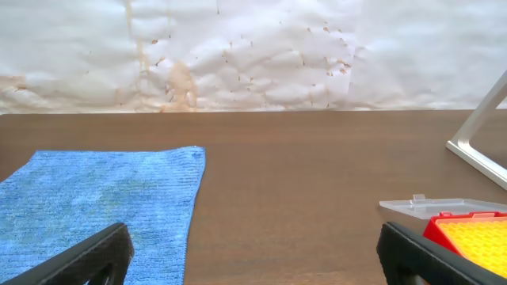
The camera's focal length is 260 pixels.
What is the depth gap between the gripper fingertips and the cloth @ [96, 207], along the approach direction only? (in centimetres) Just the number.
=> 17.8
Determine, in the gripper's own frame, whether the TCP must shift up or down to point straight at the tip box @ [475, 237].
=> down
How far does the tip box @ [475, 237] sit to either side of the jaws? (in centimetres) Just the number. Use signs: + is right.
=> +21.6
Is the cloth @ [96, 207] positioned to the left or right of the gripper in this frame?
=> left
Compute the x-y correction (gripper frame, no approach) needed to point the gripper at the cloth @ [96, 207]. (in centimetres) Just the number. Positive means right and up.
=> [-21.1, -15.0]
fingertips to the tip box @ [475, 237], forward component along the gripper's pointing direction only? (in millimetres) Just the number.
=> 126
